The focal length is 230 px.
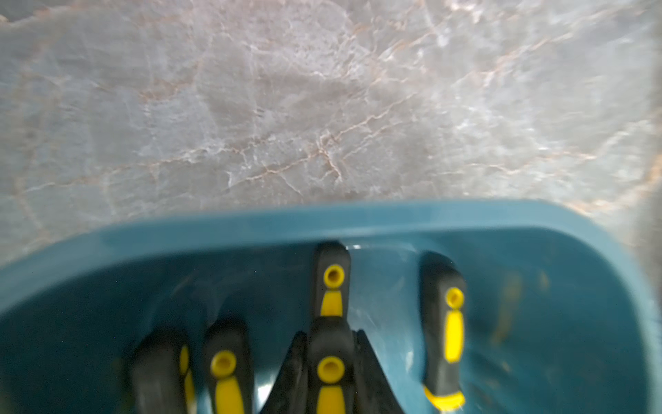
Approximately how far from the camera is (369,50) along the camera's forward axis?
112 millimetres

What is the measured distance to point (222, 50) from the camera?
99mm

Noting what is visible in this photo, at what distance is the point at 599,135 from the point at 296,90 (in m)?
0.19

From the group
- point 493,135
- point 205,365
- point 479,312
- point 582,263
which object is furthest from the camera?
point 493,135

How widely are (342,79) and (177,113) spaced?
73 millimetres

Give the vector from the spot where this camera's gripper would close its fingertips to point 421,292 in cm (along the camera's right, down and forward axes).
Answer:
(4.5, -1.2, 1.8)

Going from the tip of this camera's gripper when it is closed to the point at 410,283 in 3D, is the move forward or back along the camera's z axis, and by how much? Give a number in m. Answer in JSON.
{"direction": "forward", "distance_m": 0.018}

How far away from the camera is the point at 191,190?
9.7cm

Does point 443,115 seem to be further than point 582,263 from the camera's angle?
Yes

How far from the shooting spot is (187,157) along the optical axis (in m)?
0.10

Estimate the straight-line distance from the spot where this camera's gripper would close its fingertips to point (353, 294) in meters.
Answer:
0.02

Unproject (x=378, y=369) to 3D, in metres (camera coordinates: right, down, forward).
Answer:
(0.015, 0.044, 0.068)

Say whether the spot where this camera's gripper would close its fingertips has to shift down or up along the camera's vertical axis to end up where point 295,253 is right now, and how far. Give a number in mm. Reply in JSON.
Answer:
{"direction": "up", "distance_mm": 33}

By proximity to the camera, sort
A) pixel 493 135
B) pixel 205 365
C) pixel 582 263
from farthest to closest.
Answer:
pixel 493 135 > pixel 205 365 > pixel 582 263

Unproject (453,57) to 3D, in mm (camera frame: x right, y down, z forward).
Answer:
(66, -75, 122)

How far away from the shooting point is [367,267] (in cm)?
10.8

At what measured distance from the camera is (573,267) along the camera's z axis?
2.51 inches

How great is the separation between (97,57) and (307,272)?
0.376 ft

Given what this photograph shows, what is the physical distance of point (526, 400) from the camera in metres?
0.09

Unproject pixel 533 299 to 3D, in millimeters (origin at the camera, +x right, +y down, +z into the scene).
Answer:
(73, 30, 82)

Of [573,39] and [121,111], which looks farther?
[573,39]

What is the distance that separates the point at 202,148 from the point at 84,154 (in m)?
0.04

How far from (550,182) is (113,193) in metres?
0.22

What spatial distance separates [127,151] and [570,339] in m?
0.17

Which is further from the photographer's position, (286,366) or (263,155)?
(263,155)

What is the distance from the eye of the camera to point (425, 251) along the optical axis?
0.11 meters

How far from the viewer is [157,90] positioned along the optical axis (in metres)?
0.09
